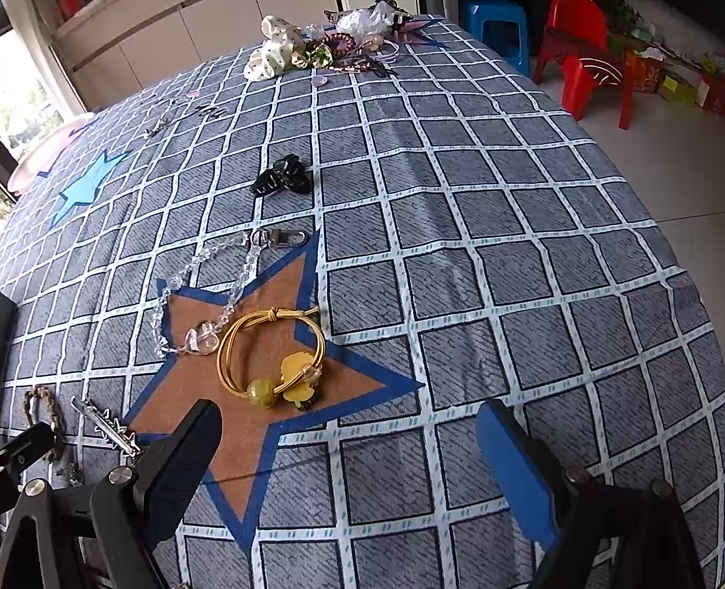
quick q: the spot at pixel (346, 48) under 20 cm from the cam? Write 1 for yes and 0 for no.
0
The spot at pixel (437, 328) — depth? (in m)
0.154
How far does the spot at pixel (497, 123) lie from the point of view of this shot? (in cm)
23.6
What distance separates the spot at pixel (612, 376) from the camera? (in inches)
5.0
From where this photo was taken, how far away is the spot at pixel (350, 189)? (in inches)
8.2
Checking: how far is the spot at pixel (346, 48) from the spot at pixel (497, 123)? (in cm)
21.9
